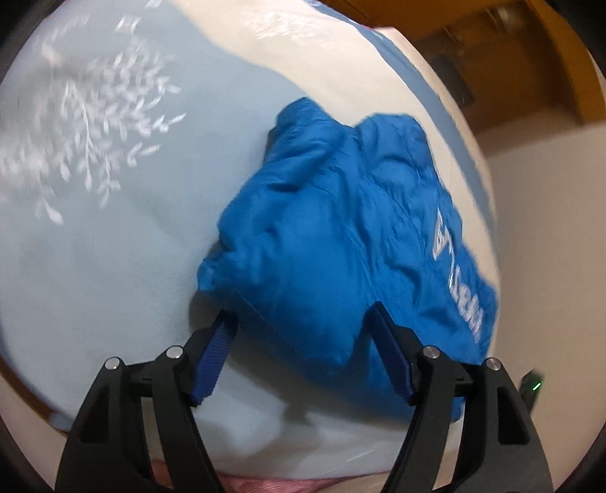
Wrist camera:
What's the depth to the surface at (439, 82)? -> 808 millimetres.
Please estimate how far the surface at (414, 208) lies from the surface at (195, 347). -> 192 millimetres.
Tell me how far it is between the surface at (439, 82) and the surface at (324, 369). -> 1339 millimetres.
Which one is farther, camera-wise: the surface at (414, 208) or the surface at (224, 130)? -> The surface at (414, 208).
